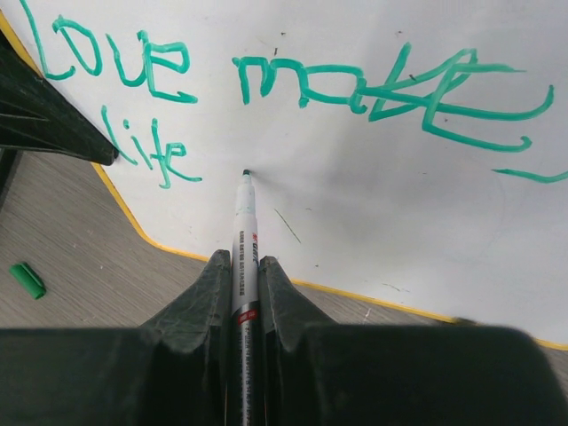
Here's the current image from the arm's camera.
which one is more distant the spot at pixel [117, 273] or the white marker at [244, 245]
spot at pixel [117, 273]
How much more distant than the spot at pixel [168, 363] is the spot at pixel [130, 81] in millimetres? Number only.
115
From the camera's point of view, which is nearer: the spot at pixel [530, 68] or the spot at pixel [33, 302]?
spot at pixel [530, 68]
